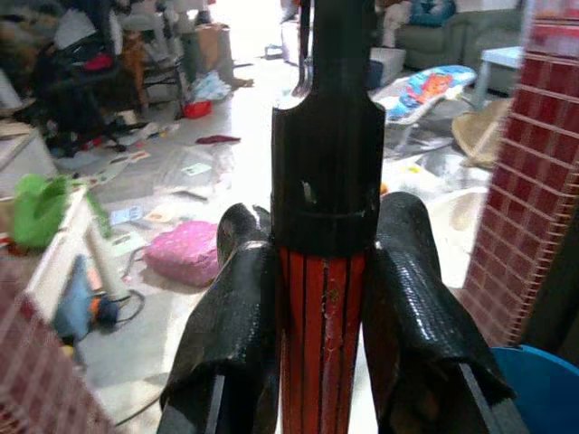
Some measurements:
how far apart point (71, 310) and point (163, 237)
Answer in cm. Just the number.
35.0
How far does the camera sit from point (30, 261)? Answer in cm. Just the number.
88.0
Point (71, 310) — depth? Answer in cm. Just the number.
102.0
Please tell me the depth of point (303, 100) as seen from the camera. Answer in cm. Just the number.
6.5
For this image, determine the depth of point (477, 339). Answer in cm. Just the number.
6.1
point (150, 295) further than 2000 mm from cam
no
